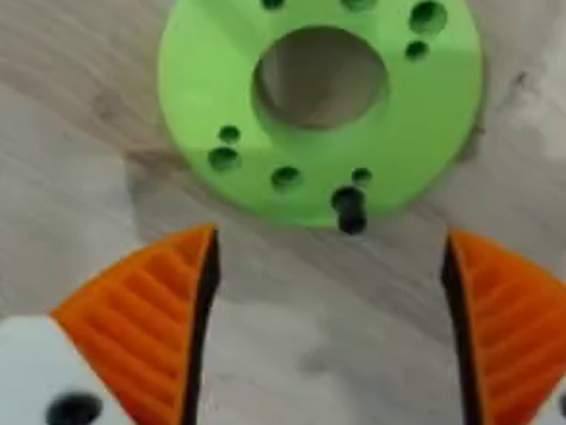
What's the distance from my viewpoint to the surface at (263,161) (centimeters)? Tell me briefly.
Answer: Looks like 20.3 cm.
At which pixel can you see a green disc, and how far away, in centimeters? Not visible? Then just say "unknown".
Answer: (319,74), 20.6 cm
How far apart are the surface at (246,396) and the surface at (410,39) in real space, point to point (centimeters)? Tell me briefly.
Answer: Best guess: 15.6 cm.
